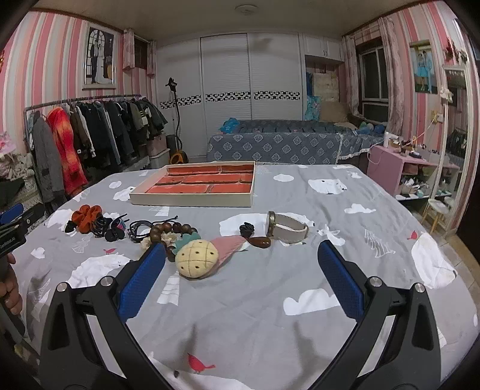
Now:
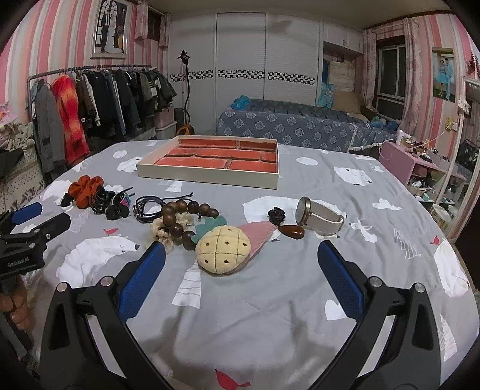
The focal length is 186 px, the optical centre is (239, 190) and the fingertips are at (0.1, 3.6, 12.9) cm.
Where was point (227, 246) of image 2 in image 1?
[197, 255]
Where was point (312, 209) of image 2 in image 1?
[276, 221]
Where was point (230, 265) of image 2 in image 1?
[200, 270]
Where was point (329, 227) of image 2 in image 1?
[293, 236]
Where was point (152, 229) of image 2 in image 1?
[142, 246]
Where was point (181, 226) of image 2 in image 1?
[165, 242]
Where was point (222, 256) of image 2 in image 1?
[193, 262]
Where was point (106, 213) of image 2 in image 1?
[105, 236]
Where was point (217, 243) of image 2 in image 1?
[190, 253]
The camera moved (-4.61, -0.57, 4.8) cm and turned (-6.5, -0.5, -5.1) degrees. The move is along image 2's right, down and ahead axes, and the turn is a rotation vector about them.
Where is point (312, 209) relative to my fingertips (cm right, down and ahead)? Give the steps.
Match in image 1: (276, 221)
Lens distortion: too large to triangulate
Estimated depth ≈ 27.2 cm
Right of the camera ≈ 11.3 cm
Down from the camera ≈ 2.9 cm
From the fingertips = (right, down, depth) - fingertips = (11.3, 2.9, 27.2) - (0.1, 3.6, 12.9) = (11.2, -0.7, 14.3) cm
Would the fingertips close on that exact spot? no
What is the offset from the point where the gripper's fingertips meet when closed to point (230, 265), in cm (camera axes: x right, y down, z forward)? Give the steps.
Match in image 1: (200, 270)
Lens distortion: too large to triangulate
Estimated depth ≈ 18.3 cm
Right of the camera ≈ -1.0 cm
Down from the camera ≈ 7.8 cm
From the fingertips = (right, down, depth) - fingertips = (-1.0, 7.8, 18.3) - (0.1, 3.6, 12.9) = (-1.1, 4.2, 5.4) cm
Would the fingertips close on that exact spot? no
